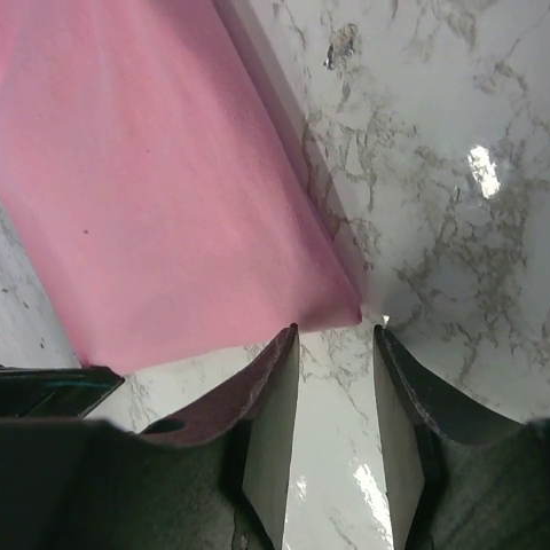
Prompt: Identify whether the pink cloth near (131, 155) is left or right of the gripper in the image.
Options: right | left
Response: left

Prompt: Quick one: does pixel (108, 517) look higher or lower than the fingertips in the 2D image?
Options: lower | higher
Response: lower

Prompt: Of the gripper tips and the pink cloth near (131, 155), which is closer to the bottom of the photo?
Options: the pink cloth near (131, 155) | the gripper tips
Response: the gripper tips

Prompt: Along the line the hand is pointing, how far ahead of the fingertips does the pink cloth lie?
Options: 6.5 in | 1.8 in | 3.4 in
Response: 3.4 in

